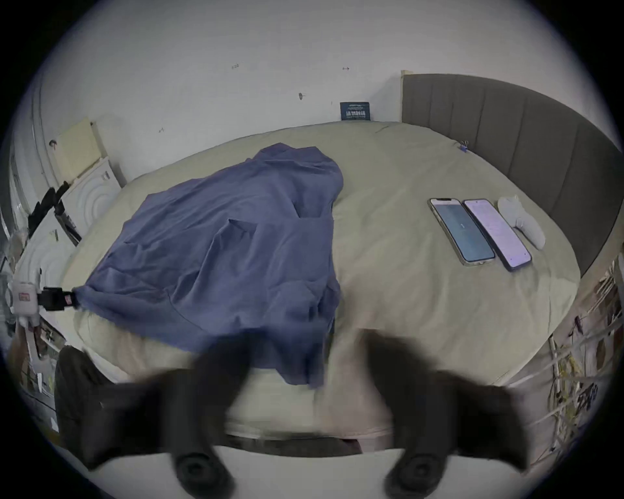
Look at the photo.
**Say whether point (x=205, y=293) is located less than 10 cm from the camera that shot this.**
No.

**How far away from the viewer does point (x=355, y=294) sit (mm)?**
Around 192 mm.

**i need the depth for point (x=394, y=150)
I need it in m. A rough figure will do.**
It's about 0.43 m away.

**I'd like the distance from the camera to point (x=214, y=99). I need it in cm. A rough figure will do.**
The depth is 76 cm.

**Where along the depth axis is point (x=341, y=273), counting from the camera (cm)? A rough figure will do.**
Looks like 21 cm.

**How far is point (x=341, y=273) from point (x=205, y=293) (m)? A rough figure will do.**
My estimate is 0.18 m.

